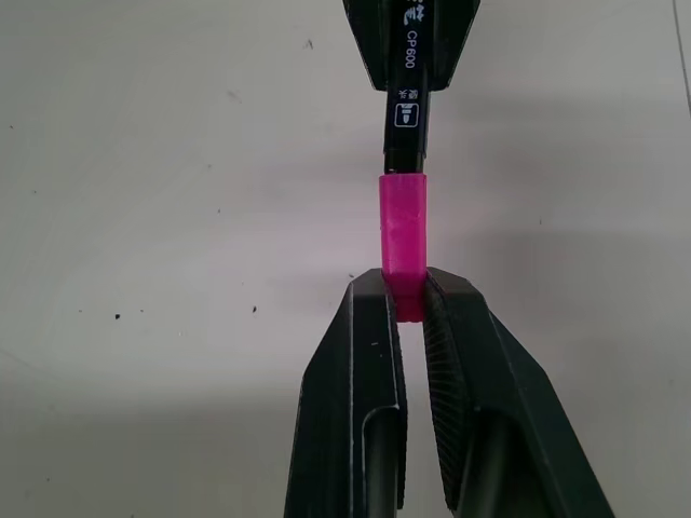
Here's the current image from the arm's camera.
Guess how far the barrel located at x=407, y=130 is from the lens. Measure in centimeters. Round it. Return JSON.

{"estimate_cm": 10}

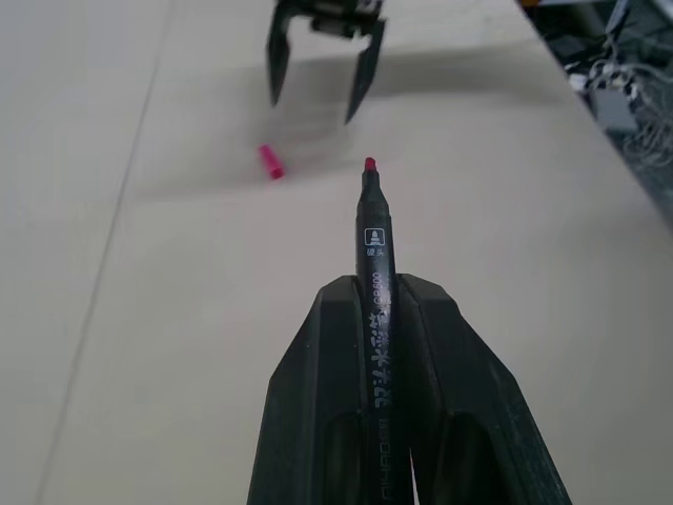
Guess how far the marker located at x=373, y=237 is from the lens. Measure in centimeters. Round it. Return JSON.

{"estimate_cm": 9}

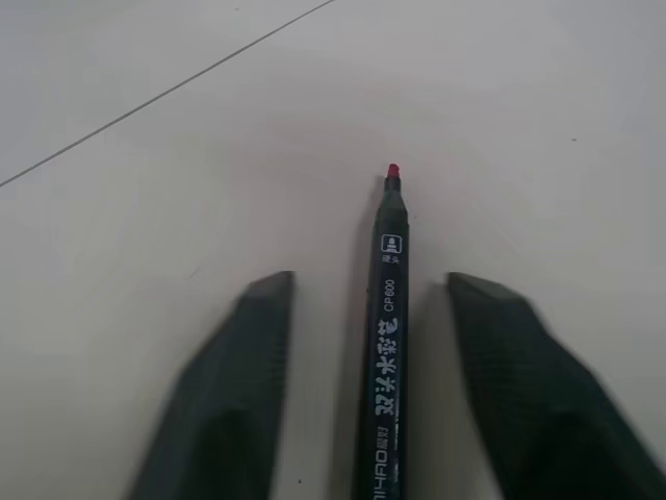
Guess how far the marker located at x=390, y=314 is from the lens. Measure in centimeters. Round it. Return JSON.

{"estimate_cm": 9}

